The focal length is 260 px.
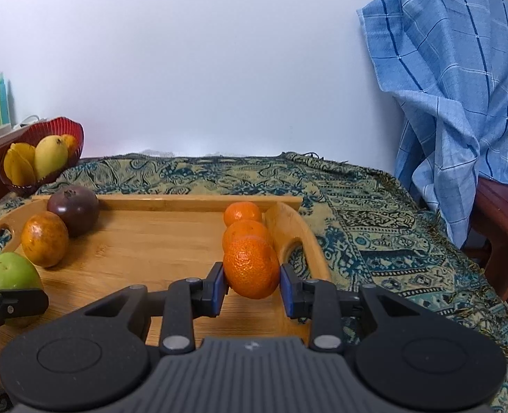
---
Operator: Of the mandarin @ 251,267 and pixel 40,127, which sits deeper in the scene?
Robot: Pixel 40,127.
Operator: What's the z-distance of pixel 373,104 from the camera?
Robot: 0.570 m.
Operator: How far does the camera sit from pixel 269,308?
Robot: 0.181 m.
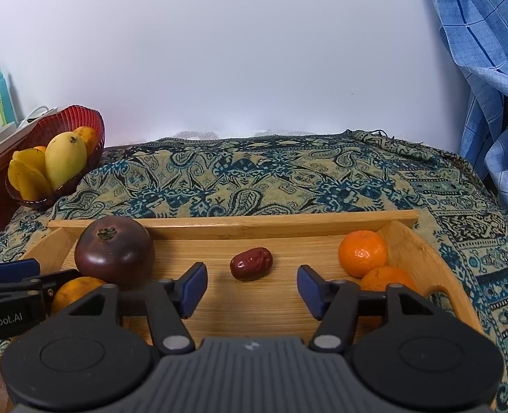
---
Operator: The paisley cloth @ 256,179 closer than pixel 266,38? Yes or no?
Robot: Yes.
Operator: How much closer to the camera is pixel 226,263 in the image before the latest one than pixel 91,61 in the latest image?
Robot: 0.297 m.
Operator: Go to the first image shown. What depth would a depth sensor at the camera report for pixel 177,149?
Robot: 0.626 m.
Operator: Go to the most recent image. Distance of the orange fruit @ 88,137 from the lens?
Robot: 0.352 m.
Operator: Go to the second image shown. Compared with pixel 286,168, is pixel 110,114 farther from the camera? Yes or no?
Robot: Yes.
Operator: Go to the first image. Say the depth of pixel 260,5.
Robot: 0.461 m.
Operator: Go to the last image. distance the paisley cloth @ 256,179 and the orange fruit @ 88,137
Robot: 0.289 m.
